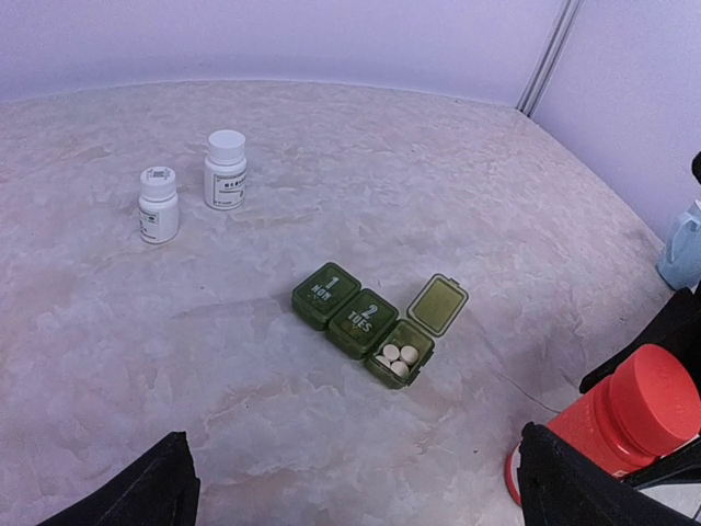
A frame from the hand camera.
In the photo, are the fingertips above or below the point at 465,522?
Above
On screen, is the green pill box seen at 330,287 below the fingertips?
No
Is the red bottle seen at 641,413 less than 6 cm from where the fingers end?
No
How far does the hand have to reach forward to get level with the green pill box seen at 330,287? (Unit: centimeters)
14.5 cm
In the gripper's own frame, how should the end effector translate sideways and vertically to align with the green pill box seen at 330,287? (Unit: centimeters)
Left by 1.4 cm; down by 3.1 cm
